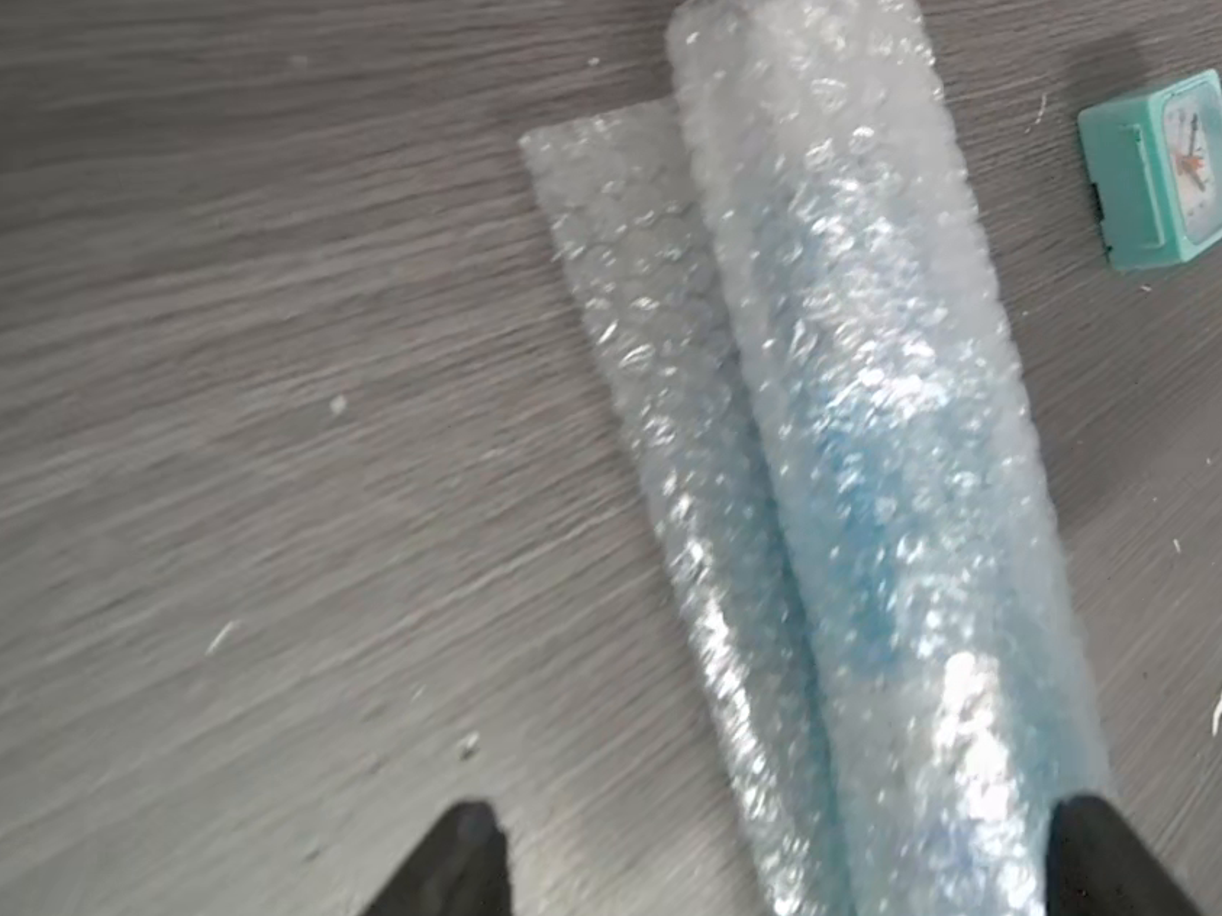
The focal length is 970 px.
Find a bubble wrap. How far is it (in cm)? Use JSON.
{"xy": [816, 390], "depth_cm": 20.9}
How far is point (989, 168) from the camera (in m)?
0.334
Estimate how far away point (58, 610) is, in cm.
15.7
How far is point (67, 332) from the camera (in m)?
0.161
